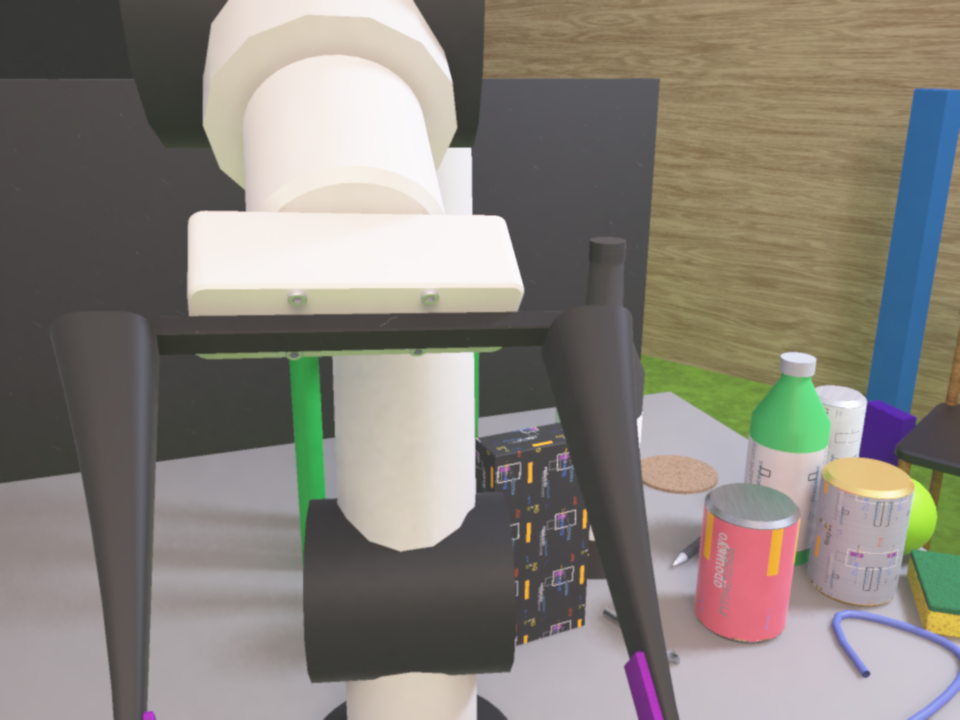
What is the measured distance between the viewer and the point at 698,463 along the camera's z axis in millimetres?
1033

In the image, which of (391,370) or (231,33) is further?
(391,370)

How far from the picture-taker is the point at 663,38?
3.78 m

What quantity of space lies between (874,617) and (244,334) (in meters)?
0.69

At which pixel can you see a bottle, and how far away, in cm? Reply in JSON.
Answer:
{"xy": [791, 442], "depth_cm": 79.4}

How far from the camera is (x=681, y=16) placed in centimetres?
370.4

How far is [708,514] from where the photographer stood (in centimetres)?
71.5

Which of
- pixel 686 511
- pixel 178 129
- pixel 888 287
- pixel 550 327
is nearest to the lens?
pixel 550 327

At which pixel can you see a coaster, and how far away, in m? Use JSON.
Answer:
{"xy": [678, 474], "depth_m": 1.006}

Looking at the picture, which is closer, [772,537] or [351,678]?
[351,678]

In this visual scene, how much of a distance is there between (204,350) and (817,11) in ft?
11.94

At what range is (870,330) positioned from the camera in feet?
11.53

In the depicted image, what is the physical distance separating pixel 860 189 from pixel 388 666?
3.38m

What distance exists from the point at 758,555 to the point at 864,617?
0.452ft

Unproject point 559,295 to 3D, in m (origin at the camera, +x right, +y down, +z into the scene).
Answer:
(0.112, -0.091, 1.274)

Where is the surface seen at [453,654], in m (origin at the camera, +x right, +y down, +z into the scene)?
(-0.014, 0.159, 0.487)

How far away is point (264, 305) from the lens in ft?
0.74

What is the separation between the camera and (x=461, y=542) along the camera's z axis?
0.49 meters

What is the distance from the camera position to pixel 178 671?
686 mm
